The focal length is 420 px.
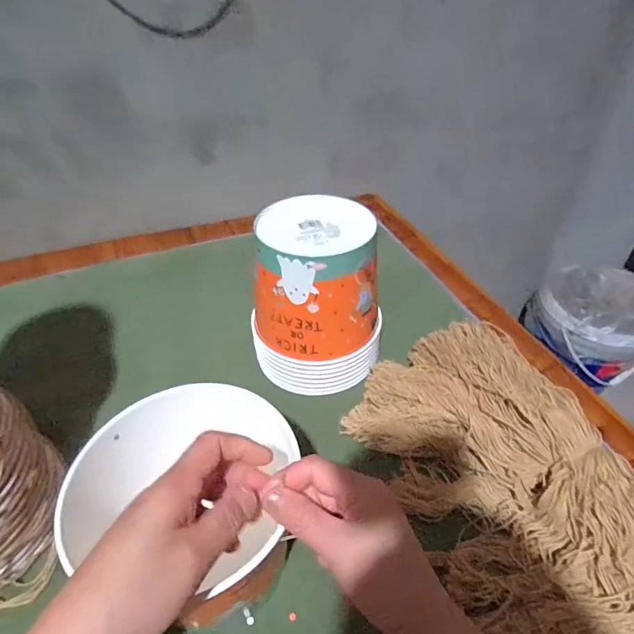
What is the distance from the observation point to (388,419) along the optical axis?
445 mm

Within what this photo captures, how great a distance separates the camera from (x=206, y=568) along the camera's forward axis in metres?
0.214

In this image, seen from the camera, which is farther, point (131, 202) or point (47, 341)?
point (131, 202)

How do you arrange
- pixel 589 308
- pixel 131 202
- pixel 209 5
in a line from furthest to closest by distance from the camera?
pixel 589 308 → pixel 131 202 → pixel 209 5

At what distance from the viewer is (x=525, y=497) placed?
0.391m

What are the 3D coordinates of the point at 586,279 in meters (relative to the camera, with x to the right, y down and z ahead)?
(0.704, -0.097, 1.100)

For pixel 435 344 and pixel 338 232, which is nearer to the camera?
pixel 338 232

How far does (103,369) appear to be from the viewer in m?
0.592

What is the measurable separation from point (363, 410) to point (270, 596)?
0.643 ft

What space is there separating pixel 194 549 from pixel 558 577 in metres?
0.285

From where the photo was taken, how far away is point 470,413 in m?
0.426

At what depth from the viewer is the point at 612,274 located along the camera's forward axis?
3.703 ft

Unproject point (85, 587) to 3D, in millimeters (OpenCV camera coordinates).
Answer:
(-107, 125, 195)

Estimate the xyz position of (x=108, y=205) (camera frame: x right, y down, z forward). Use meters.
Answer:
(-0.380, -0.204, 0.768)

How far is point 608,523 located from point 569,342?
93.7 centimetres

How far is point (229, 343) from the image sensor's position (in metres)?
0.596

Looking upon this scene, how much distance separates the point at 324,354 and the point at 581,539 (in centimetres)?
28.2

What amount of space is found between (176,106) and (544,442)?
719 mm

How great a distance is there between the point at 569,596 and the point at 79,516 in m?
0.367

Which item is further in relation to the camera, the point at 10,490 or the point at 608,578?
the point at 10,490

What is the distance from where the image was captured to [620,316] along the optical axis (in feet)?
3.458

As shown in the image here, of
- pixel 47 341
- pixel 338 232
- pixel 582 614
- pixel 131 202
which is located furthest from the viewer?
pixel 131 202

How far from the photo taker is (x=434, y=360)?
0.503 m
